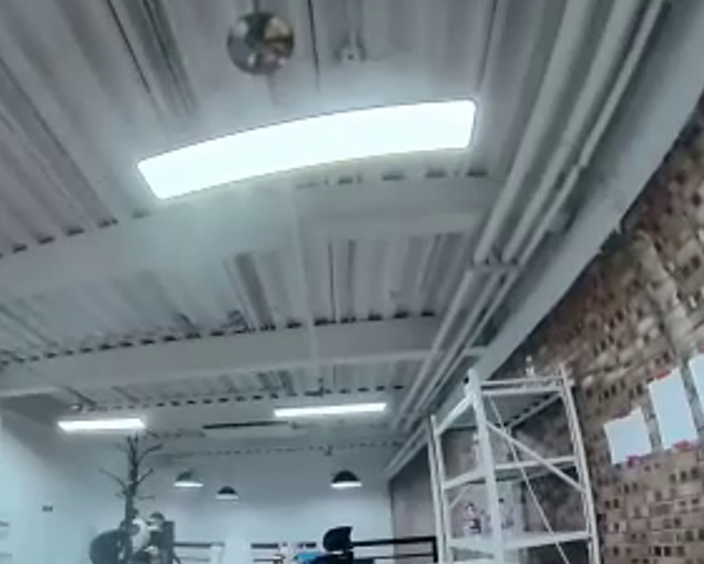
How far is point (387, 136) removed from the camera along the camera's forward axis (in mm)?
1356

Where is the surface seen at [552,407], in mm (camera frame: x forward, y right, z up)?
(2300, 1326, -730)

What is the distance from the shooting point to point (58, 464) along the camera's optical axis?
3817 mm

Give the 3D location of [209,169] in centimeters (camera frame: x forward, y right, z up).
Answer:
(132.9, -48.8, 42.1)

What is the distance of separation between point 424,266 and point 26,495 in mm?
5238

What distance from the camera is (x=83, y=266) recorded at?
203.3 cm

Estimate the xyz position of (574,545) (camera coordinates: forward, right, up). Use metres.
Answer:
(1.814, 1.436, -1.441)

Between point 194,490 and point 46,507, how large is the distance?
6.918 feet

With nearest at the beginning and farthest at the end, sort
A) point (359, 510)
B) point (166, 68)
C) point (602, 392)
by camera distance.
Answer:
point (166, 68) < point (602, 392) < point (359, 510)

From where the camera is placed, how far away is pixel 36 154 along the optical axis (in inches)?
64.19

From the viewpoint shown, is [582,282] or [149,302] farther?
[149,302]

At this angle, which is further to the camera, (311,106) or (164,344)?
(164,344)

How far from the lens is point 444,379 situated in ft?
13.026

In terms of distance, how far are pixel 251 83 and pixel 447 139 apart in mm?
906

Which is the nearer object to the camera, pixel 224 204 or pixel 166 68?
pixel 166 68

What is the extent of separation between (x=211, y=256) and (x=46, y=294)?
1.705 m

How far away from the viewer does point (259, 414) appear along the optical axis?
4531mm

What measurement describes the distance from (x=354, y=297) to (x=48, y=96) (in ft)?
8.233

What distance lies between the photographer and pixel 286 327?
3528mm

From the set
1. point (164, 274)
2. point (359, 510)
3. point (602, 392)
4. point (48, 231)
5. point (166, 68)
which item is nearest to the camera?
point (166, 68)

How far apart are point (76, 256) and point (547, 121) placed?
2.576 meters

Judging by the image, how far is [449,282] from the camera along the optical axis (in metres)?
3.190

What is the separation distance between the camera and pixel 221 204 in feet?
7.231
